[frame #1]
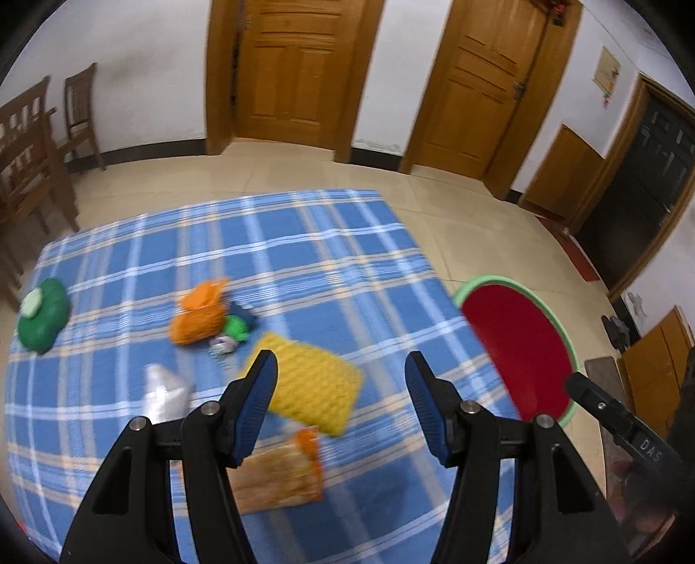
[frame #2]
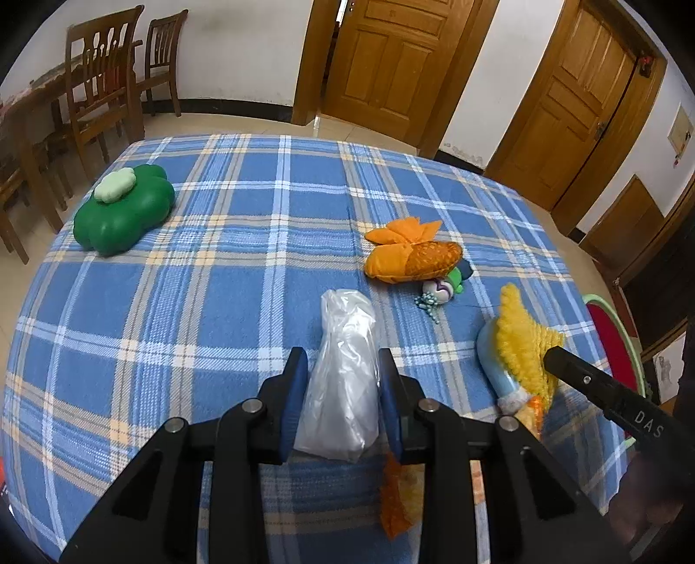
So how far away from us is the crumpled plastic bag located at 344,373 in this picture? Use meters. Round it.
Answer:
0.10
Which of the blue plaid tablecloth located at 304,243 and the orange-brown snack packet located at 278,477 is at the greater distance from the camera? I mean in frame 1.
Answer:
blue plaid tablecloth
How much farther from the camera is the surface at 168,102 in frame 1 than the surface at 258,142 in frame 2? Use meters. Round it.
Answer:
0.88
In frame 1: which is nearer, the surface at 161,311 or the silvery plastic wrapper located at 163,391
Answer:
silvery plastic wrapper located at 163,391
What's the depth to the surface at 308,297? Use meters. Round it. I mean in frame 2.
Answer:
0.16
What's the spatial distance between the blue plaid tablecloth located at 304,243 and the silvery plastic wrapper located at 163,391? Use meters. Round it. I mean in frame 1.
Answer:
0.21
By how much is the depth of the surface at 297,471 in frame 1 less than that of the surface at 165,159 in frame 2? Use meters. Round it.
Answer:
0.08
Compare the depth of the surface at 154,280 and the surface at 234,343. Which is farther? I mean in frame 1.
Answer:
surface at 154,280
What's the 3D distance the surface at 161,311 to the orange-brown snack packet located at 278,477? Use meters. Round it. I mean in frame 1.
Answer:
0.18
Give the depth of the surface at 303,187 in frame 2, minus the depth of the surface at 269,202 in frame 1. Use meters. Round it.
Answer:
-0.12
